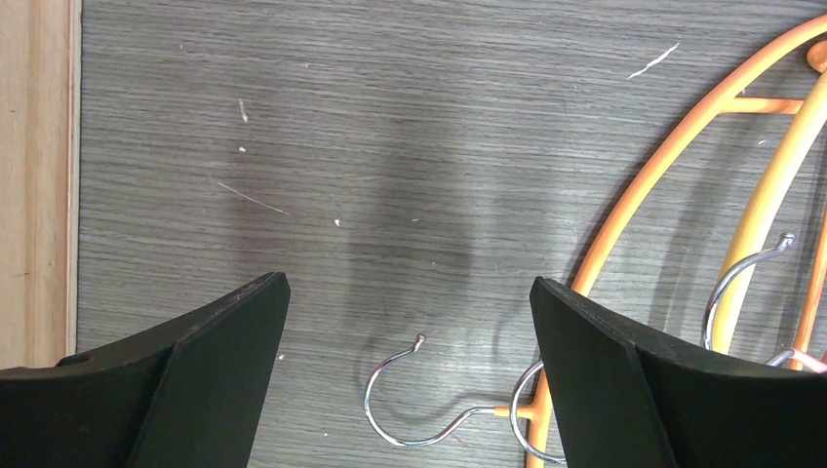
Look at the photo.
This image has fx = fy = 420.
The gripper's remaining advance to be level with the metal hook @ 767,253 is 1.7 cm.
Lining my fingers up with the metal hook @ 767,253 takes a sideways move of 14.1 cm right.
